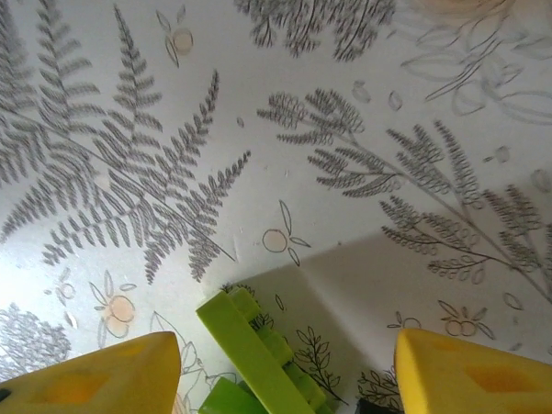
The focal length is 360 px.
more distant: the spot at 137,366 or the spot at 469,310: spot at 469,310
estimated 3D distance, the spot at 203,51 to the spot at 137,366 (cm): 9.6
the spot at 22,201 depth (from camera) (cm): 14.2
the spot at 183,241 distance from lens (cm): 12.8
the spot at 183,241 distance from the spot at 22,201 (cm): 7.0
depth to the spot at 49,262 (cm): 14.2
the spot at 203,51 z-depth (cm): 11.9
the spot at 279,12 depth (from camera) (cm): 11.2
